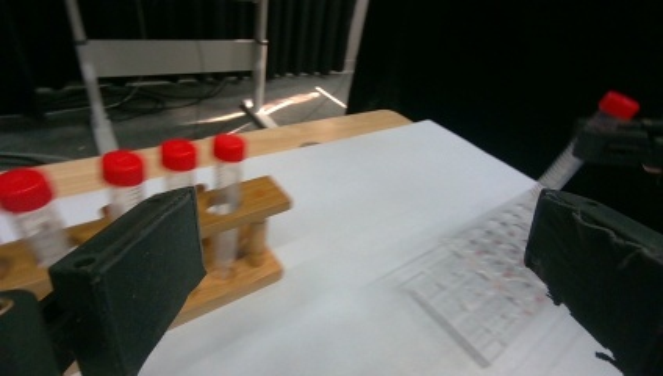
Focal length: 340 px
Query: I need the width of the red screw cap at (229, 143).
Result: 0.017 metres
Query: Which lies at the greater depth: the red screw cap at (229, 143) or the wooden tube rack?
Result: the wooden tube rack
